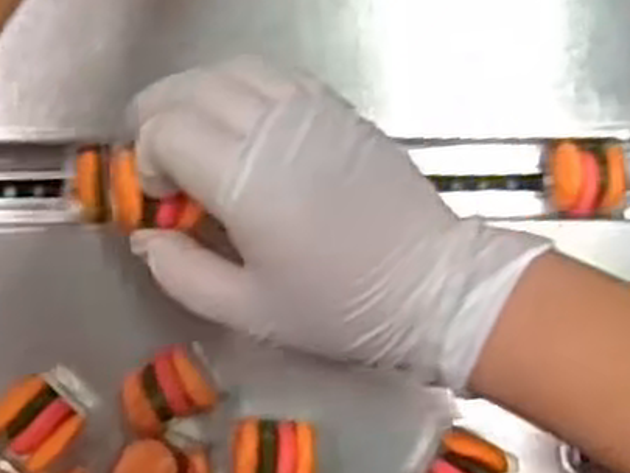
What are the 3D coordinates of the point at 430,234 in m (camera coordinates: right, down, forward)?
(0.040, -0.001, 0.413)

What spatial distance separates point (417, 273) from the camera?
40.7cm

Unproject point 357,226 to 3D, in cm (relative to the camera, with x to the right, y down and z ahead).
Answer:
(1.4, -0.3, 40.2)

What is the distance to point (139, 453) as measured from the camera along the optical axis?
0.480 metres

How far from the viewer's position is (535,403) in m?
0.407

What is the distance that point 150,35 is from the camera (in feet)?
1.759

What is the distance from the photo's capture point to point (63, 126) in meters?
0.527

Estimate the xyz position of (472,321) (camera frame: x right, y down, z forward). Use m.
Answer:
(0.052, 0.028, 0.401)

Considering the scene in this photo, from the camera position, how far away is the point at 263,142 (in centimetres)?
39.6

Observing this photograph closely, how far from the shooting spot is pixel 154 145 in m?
0.400

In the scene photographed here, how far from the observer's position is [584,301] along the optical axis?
0.407 metres

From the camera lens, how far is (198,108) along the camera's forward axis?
0.406m

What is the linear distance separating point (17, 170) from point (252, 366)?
0.133 metres
